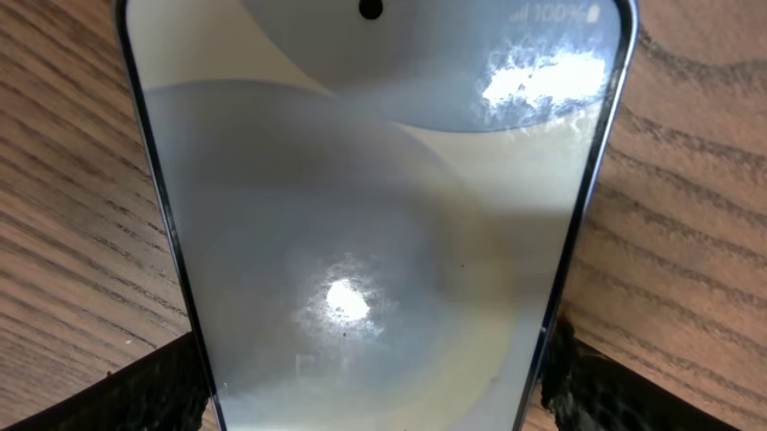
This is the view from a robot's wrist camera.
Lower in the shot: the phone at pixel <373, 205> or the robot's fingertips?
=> the robot's fingertips
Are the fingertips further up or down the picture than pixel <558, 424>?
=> up
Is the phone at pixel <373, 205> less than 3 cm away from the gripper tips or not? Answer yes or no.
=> no
